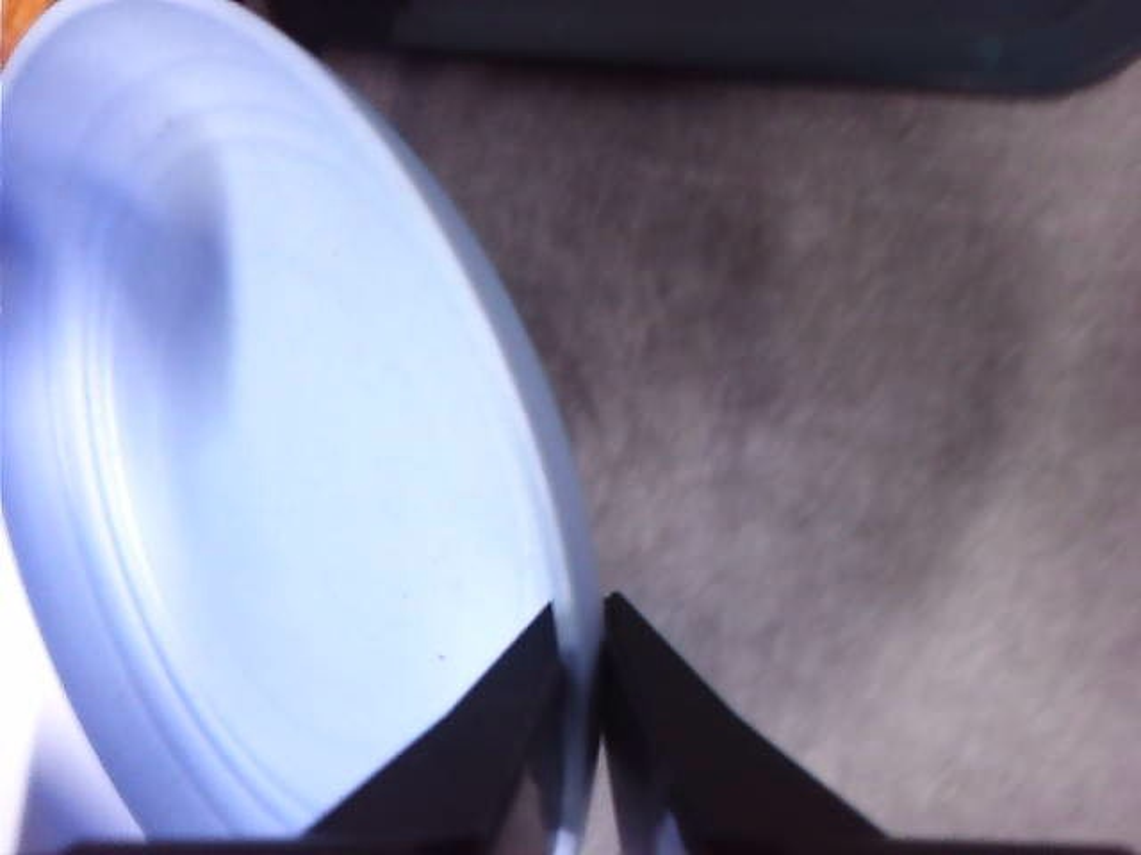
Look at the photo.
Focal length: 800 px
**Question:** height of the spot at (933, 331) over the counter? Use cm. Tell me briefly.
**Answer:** The spot at (933, 331) is 0.0 centimetres above the counter.

